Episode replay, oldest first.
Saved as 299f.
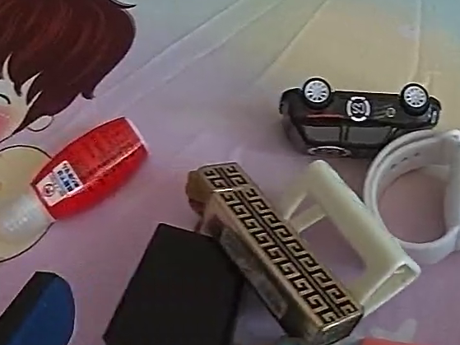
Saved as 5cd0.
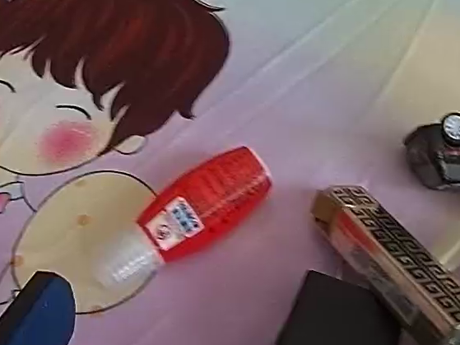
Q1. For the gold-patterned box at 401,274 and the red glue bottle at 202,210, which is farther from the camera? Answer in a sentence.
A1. Seen from the camera, of the gold-patterned box at 401,274 and the red glue bottle at 202,210 the further one is the red glue bottle.

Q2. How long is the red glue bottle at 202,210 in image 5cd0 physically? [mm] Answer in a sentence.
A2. Based on the photo, the length of the red glue bottle at 202,210 in image 5cd0 is estimated at 77mm.

